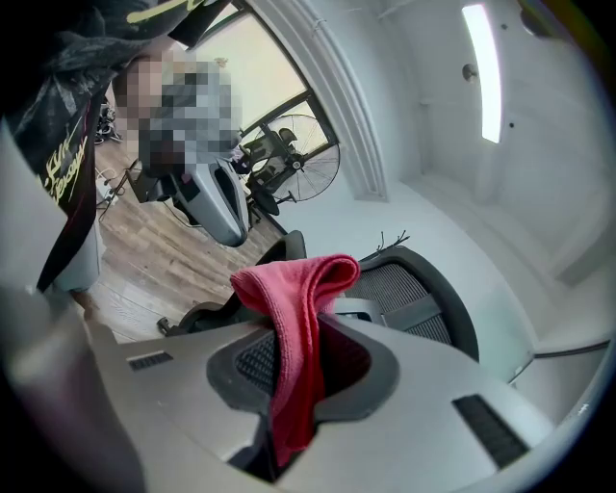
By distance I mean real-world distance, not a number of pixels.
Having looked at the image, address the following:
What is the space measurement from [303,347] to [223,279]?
1.409m

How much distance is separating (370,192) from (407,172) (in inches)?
33.04

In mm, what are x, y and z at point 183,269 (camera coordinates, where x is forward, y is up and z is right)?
(910, -199, -966)

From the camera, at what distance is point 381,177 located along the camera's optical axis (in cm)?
201.0

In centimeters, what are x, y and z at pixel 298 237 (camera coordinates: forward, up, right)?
(31.5, 1.3, -2.1)

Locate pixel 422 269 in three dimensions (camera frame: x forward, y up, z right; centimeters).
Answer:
(20.3, -4.3, 18.9)

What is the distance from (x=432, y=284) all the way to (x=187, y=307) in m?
1.281

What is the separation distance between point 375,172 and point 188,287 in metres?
2.739

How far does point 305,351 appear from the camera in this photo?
78 mm

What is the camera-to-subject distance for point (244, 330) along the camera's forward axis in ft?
0.226

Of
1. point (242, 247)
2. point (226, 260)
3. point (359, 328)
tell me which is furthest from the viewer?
point (242, 247)

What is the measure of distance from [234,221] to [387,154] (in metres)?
2.803

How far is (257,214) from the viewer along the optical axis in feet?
7.333

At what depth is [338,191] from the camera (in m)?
2.622

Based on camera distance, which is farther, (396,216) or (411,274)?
(396,216)

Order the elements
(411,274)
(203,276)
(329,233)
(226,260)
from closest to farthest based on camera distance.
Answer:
(411,274), (203,276), (226,260), (329,233)

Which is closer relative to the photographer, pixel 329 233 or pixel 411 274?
pixel 411 274

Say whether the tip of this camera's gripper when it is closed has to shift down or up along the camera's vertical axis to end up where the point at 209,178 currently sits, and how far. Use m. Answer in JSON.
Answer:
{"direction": "up", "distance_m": 0.117}

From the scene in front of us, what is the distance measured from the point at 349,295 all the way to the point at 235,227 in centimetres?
21.8

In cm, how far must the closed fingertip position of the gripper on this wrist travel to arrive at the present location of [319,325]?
2.3

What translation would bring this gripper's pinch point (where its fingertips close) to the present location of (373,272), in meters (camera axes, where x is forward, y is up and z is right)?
(0.173, -0.006, 0.141)

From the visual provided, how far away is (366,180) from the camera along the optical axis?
2516mm

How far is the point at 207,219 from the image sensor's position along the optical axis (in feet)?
0.394

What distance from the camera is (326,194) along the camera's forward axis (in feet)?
8.661

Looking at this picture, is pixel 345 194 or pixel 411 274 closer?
pixel 411 274

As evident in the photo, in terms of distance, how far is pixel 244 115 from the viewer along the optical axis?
5.417ft

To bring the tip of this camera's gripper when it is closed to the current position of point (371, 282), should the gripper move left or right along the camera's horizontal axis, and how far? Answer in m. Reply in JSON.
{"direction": "right", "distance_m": 0.128}
